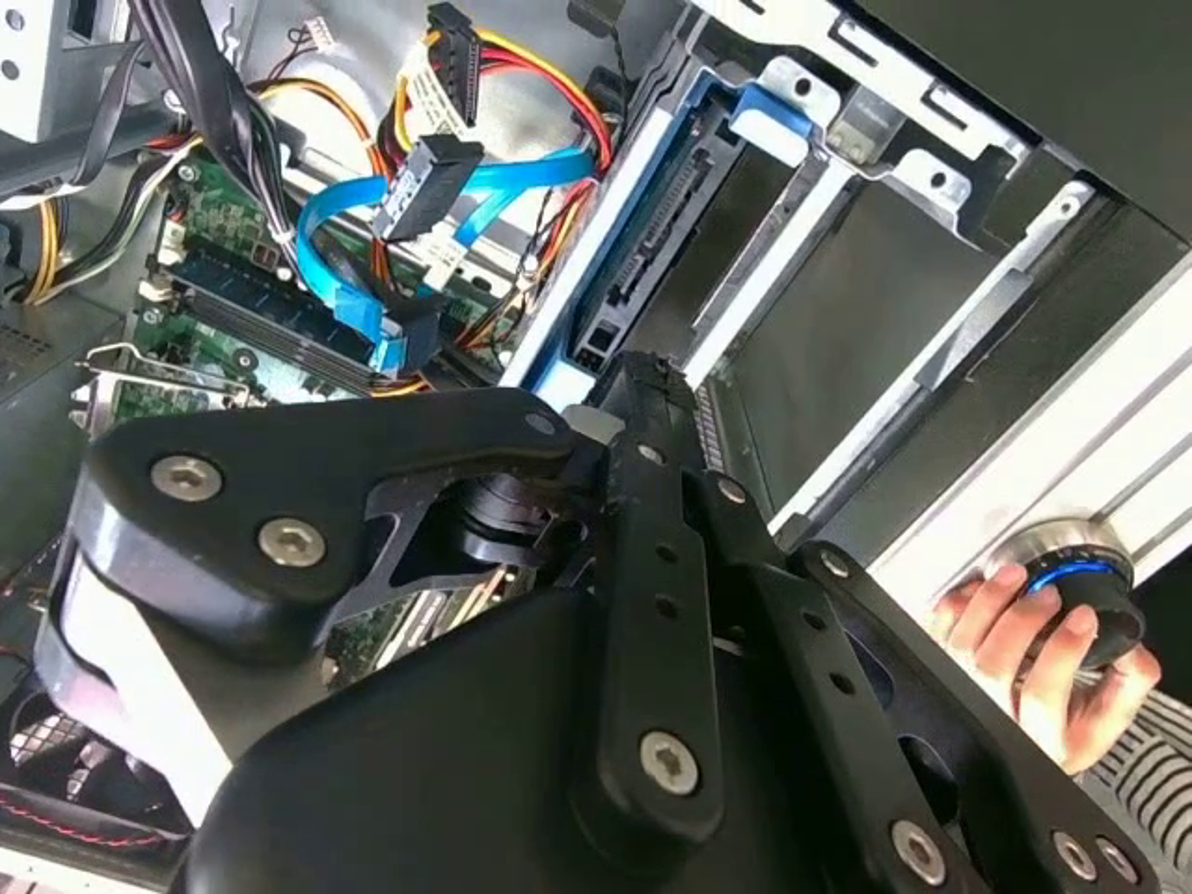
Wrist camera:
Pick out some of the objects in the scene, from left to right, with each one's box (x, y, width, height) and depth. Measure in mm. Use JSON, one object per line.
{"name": "black cable bundle", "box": [56, 158, 112, 125], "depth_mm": 313}
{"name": "black cable bundle", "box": [130, 0, 168, 268], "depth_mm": 223}
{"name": "blue flat cable", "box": [296, 149, 298, 223], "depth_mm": 157}
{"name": "black cable connector", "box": [372, 134, 112, 108], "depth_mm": 136}
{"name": "red and yellow wire", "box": [393, 28, 220, 145], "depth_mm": 187}
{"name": "black cable connector", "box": [428, 4, 54, 123], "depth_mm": 174}
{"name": "blue flat cable", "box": [454, 192, 69, 56], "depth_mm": 262}

